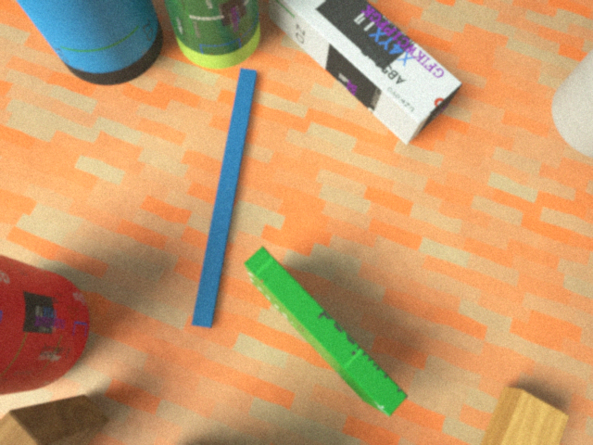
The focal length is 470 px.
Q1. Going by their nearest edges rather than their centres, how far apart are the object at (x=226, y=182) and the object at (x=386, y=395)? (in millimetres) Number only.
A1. 19

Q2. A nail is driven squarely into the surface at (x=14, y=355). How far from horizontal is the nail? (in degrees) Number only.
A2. 0

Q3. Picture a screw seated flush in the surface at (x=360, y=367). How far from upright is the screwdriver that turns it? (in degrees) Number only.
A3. 0

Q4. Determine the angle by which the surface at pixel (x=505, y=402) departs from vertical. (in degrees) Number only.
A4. 0

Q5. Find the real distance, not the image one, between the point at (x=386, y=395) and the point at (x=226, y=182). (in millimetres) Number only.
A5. 155

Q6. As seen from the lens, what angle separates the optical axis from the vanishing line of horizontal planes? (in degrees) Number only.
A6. 74

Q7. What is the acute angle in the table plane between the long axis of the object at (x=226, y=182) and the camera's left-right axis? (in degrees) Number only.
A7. 82

